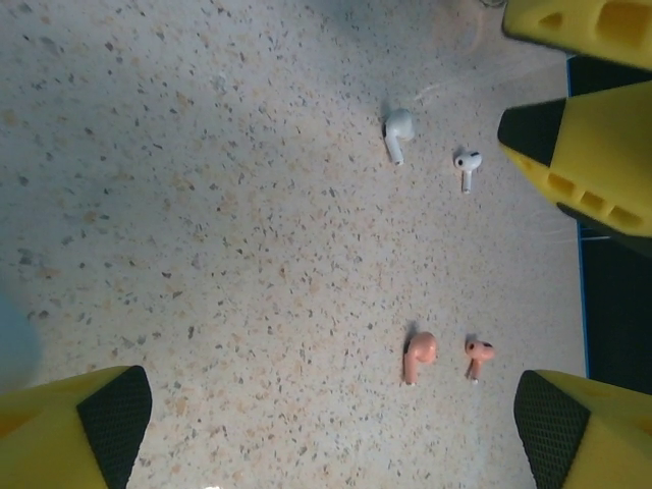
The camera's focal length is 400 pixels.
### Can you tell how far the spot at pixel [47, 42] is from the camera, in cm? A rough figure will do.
11

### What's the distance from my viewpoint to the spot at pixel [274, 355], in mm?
164

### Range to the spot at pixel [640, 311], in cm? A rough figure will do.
61

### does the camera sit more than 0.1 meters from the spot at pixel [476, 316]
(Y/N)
Y

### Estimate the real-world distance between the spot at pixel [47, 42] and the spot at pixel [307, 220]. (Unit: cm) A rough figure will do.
11

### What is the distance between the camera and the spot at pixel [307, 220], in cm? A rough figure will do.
19

